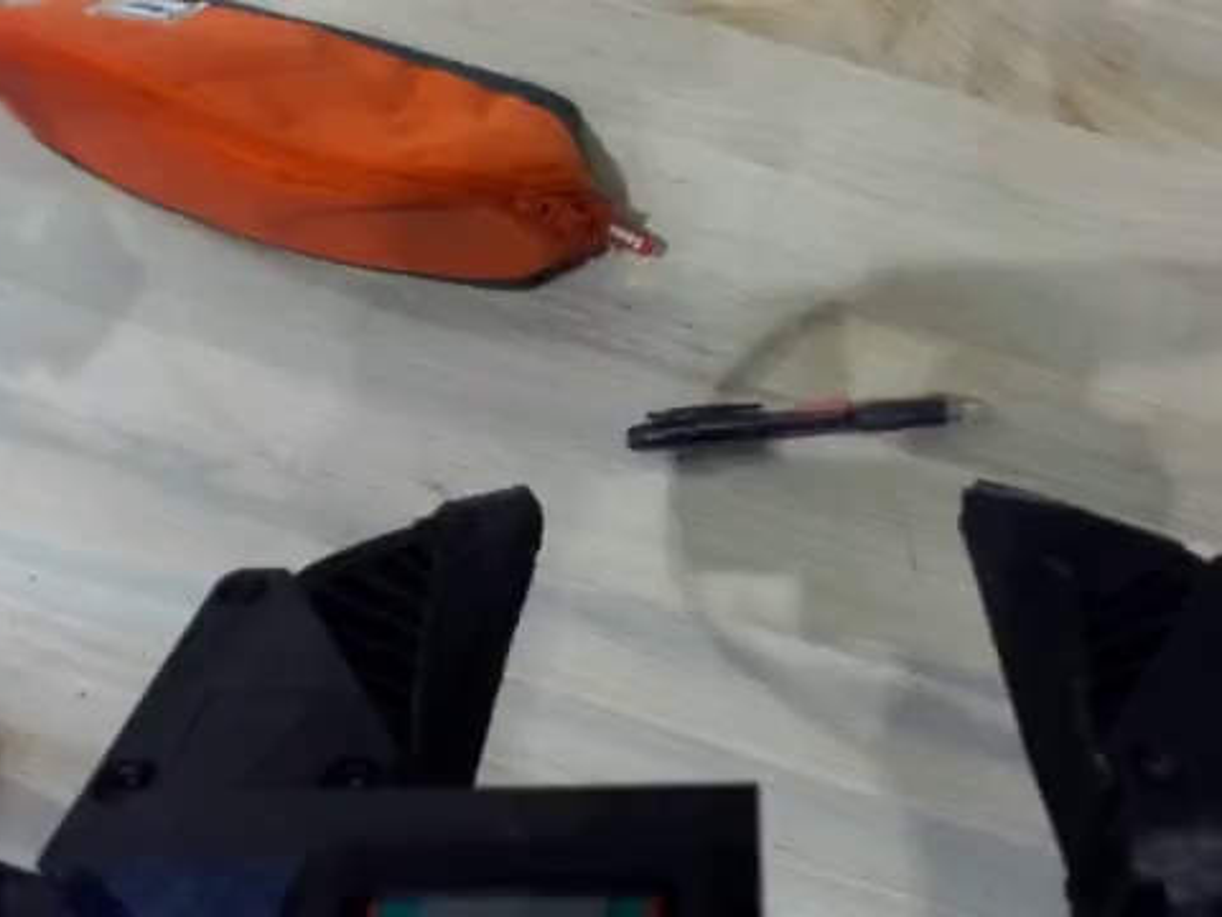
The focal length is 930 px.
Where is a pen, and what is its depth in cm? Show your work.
Pixel: (798, 421)
Edges: (626, 432), (971, 403)
Apparent size = √((971 - 626)² + (432 - 403)²) = 346 px
Real size ≈ 13.8 cm
Distance = focal length · real size / apparent size = 930 · 13.8 / 346 = 37.1 cm
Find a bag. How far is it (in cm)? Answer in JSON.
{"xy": [278, 138], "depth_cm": 29.7}
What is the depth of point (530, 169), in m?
0.314
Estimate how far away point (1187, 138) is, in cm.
34.8
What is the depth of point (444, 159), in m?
0.302
